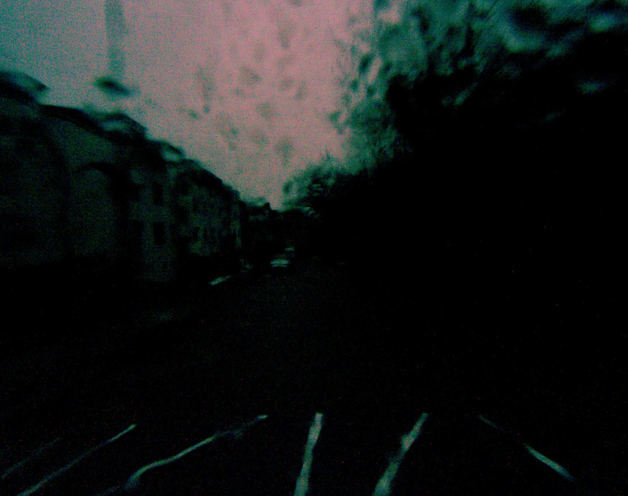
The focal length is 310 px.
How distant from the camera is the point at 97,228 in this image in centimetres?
1719

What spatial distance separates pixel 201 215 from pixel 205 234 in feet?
6.47

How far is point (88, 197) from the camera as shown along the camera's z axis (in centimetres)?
1711

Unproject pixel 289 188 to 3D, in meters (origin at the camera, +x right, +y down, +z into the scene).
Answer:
(-8.51, -14.08, 74.79)

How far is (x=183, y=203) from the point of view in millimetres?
26033

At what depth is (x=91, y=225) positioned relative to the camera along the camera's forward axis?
17170mm

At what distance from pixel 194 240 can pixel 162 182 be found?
23.9ft

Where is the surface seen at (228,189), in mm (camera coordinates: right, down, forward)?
(-12785, -7676, 41517)

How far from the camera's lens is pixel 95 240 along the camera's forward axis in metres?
17.2

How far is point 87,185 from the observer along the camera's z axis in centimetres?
1707

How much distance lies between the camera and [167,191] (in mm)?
22923

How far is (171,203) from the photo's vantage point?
76.8 ft

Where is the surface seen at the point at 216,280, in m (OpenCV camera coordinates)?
(-5.94, 1.79, 16.92)

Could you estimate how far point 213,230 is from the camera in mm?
33881

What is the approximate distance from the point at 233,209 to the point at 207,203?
11.2m

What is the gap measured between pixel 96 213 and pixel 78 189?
1581mm
